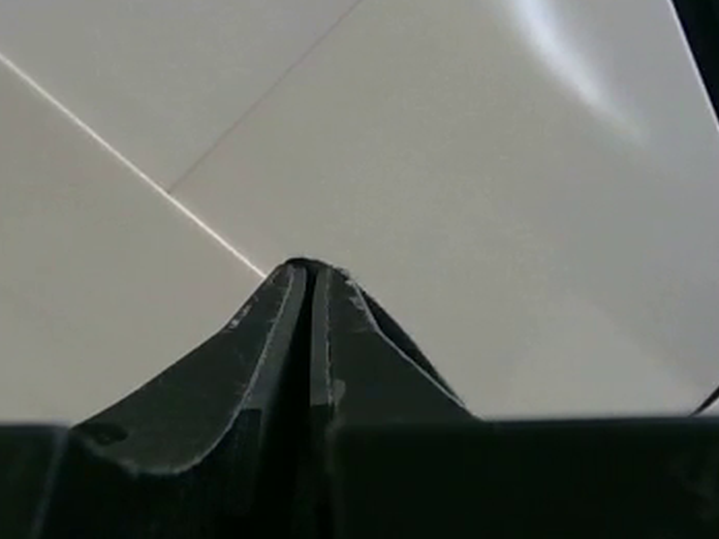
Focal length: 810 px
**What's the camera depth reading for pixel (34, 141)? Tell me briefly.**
About 702 mm.

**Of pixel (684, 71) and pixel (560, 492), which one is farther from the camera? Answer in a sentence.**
It's pixel (684, 71).

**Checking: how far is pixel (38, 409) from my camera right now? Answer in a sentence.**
The depth is 844 mm.

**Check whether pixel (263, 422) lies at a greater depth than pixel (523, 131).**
No.

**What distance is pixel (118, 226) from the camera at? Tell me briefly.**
784 mm or so.

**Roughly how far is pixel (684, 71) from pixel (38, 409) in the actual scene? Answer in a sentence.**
That's roughly 905 mm.

